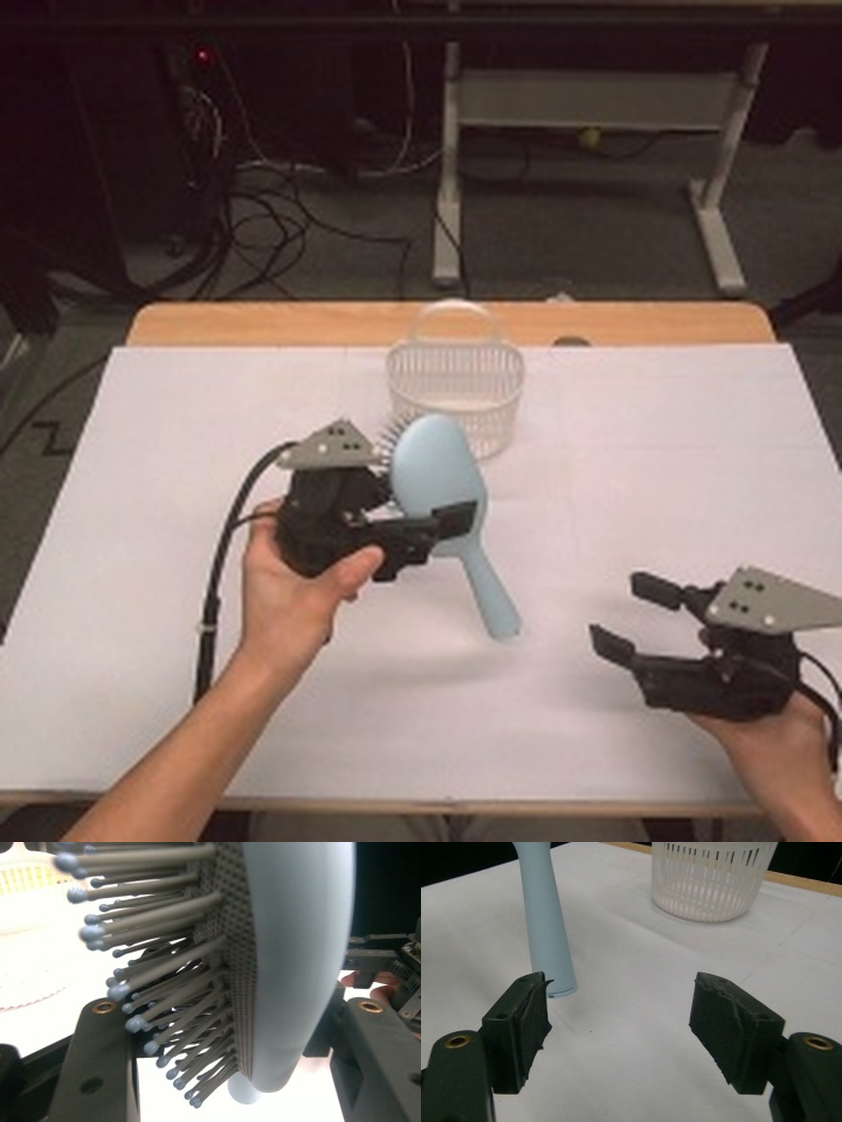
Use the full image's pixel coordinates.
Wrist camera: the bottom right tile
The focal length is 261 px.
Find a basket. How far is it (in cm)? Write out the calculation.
Position in the image: (709, 877)
Edges: (652, 881), (761, 881)
Apparent size = 761 - 652 = 109 px
Real size: about 11.9 cm
Distance = focal length * real size / apparent size = 261 * 11.9 / 109 = 28.5 cm
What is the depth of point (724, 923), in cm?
29.8
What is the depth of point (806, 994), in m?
0.211
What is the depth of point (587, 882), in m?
0.423
